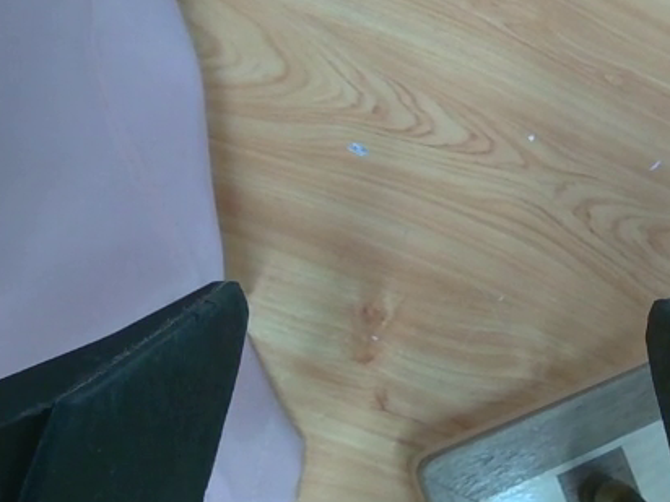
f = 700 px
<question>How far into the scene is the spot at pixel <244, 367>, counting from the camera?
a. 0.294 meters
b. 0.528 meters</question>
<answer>a</answer>
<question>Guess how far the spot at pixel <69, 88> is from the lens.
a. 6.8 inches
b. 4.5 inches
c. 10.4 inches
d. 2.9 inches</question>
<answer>c</answer>
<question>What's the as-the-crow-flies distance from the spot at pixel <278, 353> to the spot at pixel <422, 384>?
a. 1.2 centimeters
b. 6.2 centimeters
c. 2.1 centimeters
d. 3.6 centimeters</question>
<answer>b</answer>
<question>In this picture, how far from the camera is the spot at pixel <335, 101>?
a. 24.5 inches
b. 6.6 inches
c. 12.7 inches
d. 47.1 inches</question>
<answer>c</answer>
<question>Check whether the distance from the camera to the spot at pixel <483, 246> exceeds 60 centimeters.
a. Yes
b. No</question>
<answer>b</answer>
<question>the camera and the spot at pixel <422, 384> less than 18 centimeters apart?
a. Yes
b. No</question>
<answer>b</answer>
